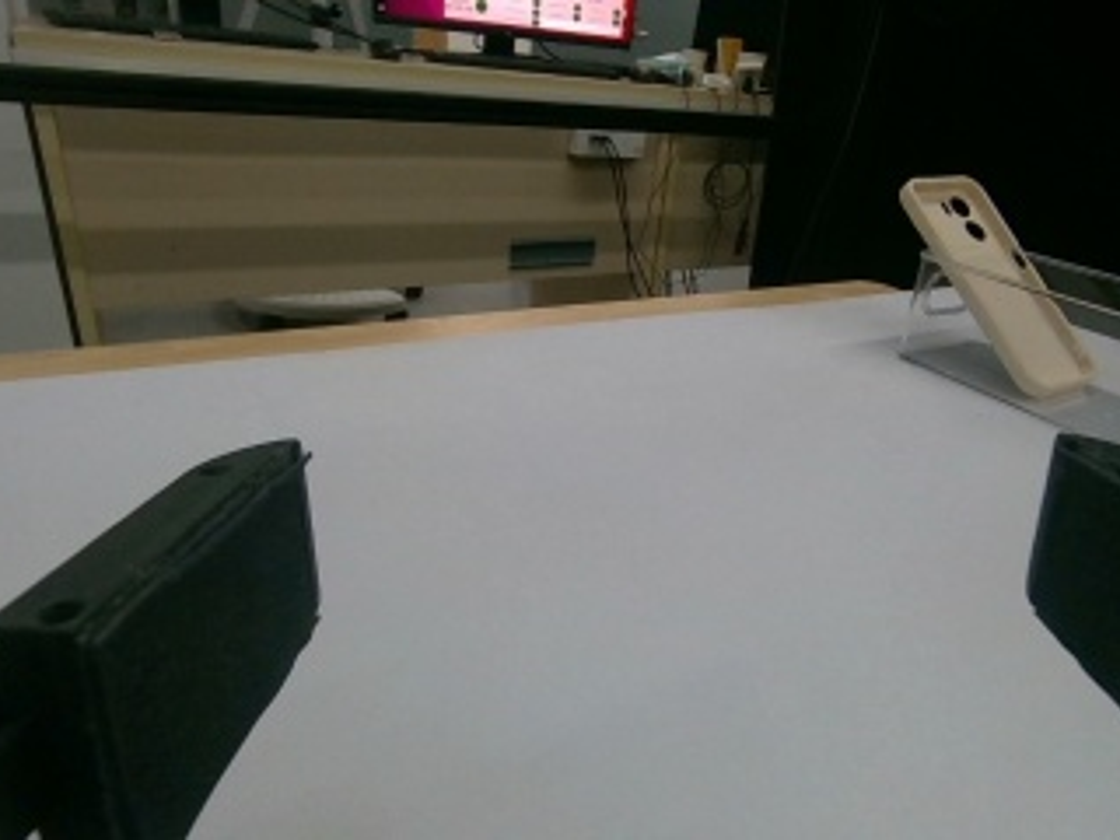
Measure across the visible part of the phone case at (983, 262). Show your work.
True size ≈ 17.5 cm
Opposite edges: (931, 180), (1069, 394)
Size in the image = sqrt((1069 - 931)^2 + (394 - 180)^2) = 255 px
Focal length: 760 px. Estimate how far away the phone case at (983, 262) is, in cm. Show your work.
Depth = focal length * true size / size in the image = 760 * 17.5 / 255 = 52.2 cm
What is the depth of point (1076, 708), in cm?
23.3
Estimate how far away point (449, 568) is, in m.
0.268
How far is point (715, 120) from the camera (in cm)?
138.4
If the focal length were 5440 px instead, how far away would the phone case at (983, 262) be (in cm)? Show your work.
Depth = focal length * true size / size in the image = 5440 * 17.5 / 255 = 373.3 cm
